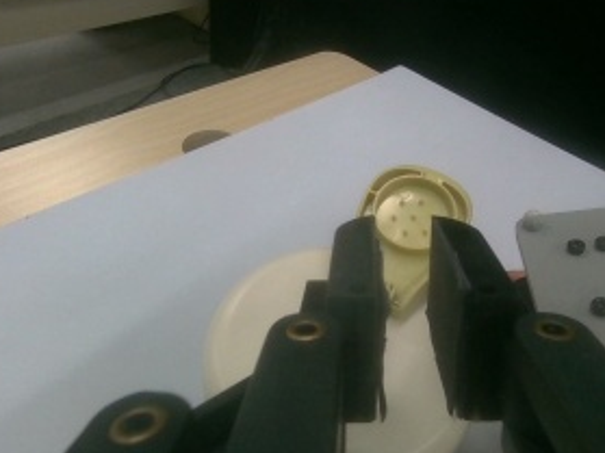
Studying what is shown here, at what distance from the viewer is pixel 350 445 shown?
11.3 centimetres

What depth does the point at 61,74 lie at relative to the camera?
164.7 cm

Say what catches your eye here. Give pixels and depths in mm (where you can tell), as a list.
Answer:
- cap [415, 215]: 147 mm
- cream bottle [256, 326]

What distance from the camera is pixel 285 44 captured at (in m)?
1.274

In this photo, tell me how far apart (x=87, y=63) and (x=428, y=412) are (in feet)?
6.148

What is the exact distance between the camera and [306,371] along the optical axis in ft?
0.204

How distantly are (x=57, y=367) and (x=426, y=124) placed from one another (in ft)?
1.172

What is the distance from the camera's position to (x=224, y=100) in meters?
0.485

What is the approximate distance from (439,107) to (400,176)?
35.8 cm

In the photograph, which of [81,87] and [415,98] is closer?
[415,98]

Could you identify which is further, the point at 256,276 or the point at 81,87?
the point at 81,87

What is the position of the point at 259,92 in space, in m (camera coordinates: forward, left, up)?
(0.504, 0.044, 0.141)

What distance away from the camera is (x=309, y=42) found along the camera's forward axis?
1.157 meters

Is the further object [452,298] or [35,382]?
[35,382]

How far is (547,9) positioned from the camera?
1.837 ft

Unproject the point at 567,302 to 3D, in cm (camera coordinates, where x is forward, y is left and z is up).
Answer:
(10.4, -6.2, -1.8)

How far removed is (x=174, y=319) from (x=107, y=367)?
4.0 centimetres

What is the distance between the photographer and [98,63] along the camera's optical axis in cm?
172.6
